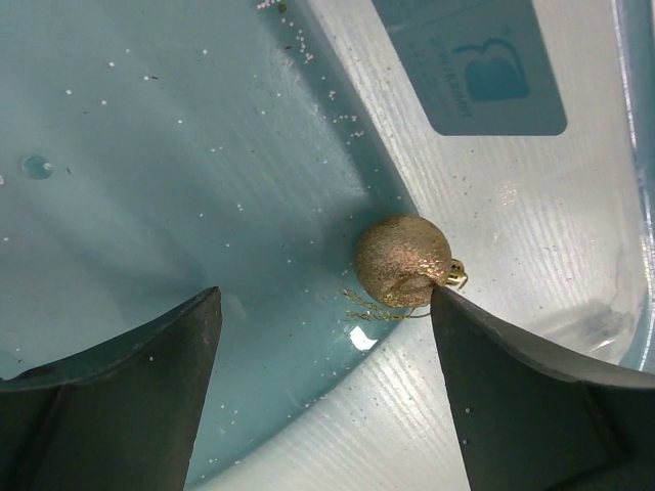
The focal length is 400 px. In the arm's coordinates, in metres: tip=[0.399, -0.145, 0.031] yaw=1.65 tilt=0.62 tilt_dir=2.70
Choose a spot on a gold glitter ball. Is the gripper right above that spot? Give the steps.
Gold glitter ball: pixel (403, 256)
Going straight down, the gripper lands at: (311, 276)
Error right in the image ≈ 0.029 m
Error up in the image ≈ 0.015 m
Image right, in the arm's axes = (cos(yaw), sin(yaw)) = (cos(1.65), sin(1.65)) = (-0.079, 0.997)
Image up, in the arm's axes = (-sin(yaw), cos(yaw)) = (-0.997, -0.079)
Move = error right × image right + error up × image up = 0.029 × (-0.079, 0.997) + 0.015 × (-0.997, -0.079) = (-0.017, 0.028) m
Goal = tip + move = (0.399, -0.145) + (-0.017, 0.028) = (0.382, -0.117) m
Distance to move = √((-0.017)² + 0.028²) = 0.033 m
Lined up (within 0.02 m)? 0.033 ≥ 0.02, so no
